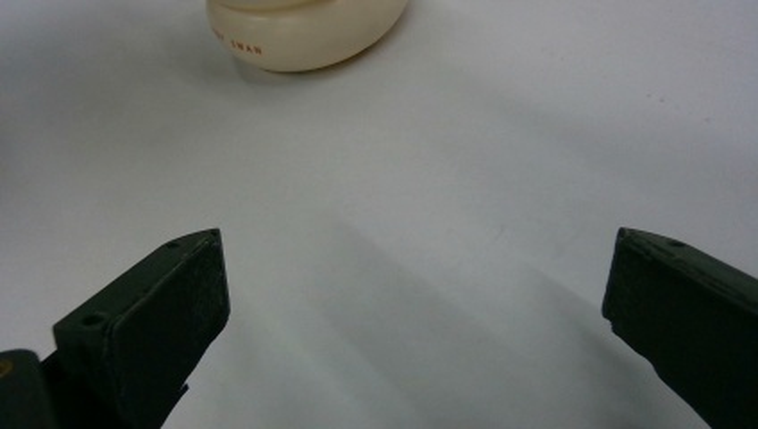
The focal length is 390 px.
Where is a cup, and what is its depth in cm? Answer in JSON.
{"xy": [304, 31], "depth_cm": 16.2}
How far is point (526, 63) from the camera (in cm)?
16.6
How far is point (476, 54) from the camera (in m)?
0.174
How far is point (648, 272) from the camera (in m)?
0.073
